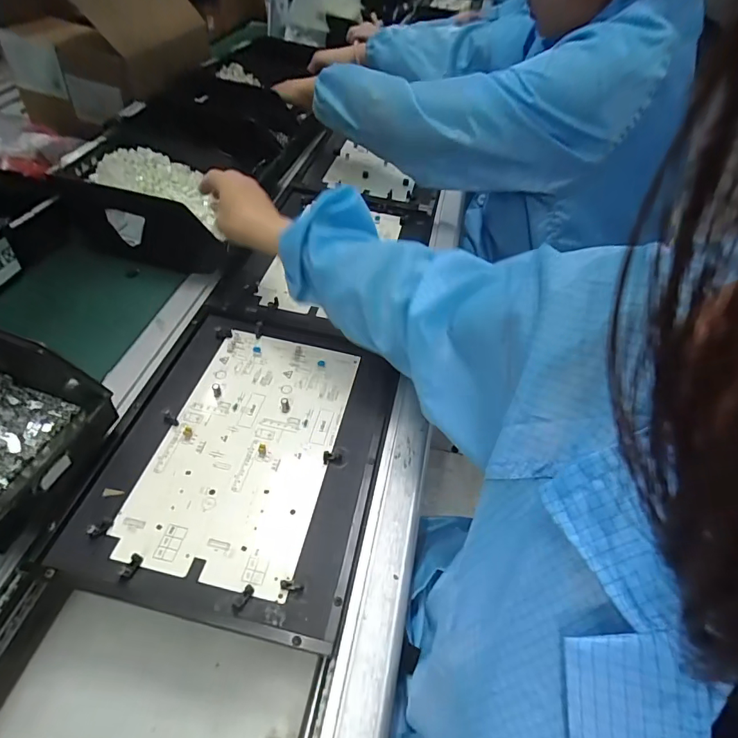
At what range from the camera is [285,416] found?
49.2 cm

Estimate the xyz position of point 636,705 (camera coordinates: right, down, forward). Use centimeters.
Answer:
(9.7, 12.2, 16.1)

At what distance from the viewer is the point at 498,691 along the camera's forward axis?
0.680 feet

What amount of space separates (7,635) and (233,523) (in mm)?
197

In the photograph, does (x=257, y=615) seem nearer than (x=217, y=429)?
Yes

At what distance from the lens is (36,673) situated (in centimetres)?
41.0

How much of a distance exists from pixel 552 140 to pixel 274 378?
51.0 cm

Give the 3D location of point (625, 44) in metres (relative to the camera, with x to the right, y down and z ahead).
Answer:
(0.309, -0.392, 0.535)

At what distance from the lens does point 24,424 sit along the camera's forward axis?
430 millimetres

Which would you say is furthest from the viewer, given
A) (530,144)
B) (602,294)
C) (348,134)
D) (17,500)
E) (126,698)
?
(348,134)

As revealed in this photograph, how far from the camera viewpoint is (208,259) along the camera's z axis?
60.3cm

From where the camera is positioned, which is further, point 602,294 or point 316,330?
point 316,330

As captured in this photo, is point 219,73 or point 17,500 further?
point 219,73

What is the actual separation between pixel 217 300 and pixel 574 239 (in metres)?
0.560

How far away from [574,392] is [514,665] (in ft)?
0.428

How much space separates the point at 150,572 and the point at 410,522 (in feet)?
0.762

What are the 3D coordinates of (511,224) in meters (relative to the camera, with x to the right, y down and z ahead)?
(0.249, -0.253, 0.777)

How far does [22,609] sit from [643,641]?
0.470 meters

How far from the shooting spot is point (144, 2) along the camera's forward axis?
79.7 cm

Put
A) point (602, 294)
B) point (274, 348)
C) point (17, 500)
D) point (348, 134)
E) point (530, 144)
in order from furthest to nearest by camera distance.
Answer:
point (348, 134)
point (530, 144)
point (274, 348)
point (17, 500)
point (602, 294)

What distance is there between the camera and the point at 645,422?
0.621 ft

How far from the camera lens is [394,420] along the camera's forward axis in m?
0.496

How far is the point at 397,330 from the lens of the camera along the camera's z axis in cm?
43.2
